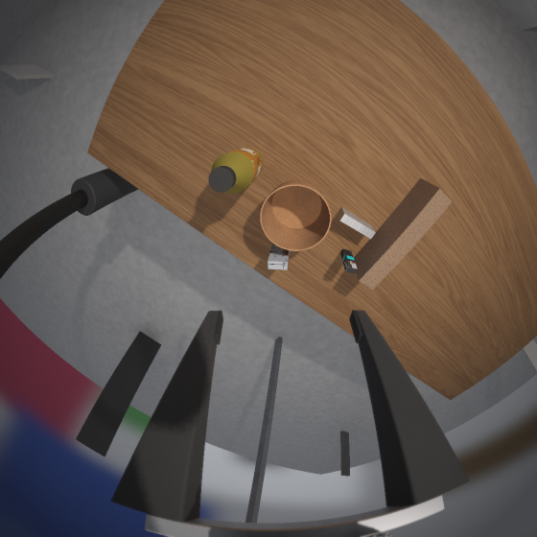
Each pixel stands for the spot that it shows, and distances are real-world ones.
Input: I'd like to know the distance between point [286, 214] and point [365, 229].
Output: 14.0 cm
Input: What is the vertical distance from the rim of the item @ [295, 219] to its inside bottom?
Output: 7.0 cm
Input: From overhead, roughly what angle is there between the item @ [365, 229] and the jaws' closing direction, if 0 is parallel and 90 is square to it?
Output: 25 degrees
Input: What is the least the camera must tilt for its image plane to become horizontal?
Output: 32 degrees
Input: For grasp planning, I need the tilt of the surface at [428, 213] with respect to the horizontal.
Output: 1 degree
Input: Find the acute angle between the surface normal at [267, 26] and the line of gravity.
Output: 0 degrees
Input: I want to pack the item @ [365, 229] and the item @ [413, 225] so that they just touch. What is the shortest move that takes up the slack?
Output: 1.6 cm
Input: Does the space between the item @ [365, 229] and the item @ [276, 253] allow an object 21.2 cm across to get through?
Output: No
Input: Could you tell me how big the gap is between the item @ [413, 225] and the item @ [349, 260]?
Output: 1.0 cm
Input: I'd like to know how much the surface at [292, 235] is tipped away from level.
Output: 82 degrees
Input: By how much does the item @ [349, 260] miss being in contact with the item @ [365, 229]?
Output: 4.8 cm
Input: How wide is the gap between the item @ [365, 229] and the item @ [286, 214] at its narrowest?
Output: 2.2 cm
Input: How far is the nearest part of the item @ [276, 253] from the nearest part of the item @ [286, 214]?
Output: 2.3 cm
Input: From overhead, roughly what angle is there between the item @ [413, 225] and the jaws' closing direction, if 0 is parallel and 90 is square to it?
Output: 59 degrees
